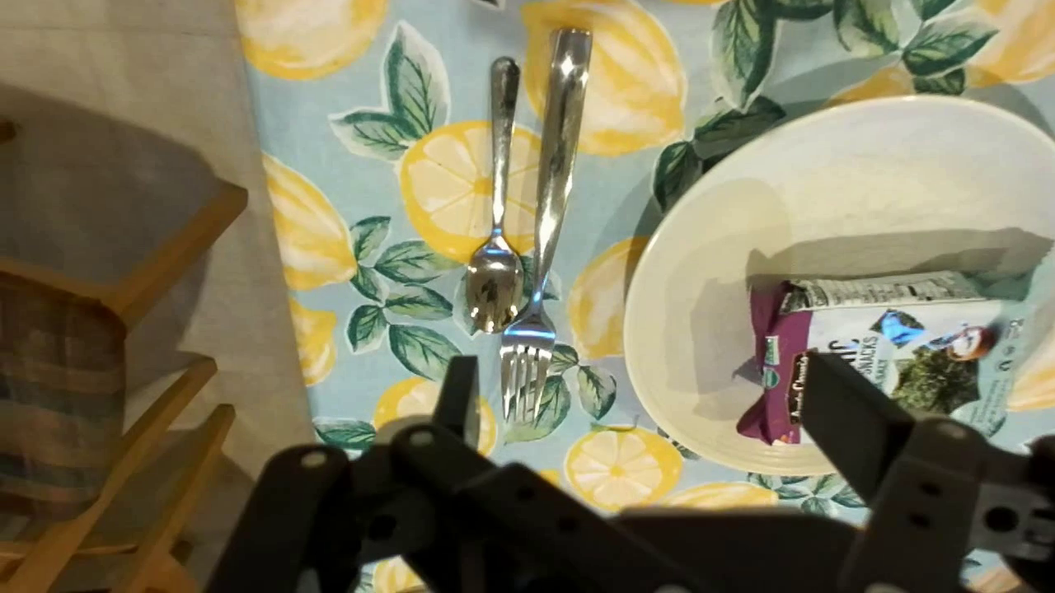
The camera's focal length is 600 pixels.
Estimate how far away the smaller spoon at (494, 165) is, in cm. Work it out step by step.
True size ≈ 13.6 cm
Endpoints: (494, 61), (494, 332)
Apparent size = 332 − 61 = 271 px
Distance = focal length × true size / apparent size = 600 × 13.6 / 271 = 30.1 cm
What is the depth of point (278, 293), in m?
1.21
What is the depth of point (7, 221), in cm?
114.9
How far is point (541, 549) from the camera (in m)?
0.08
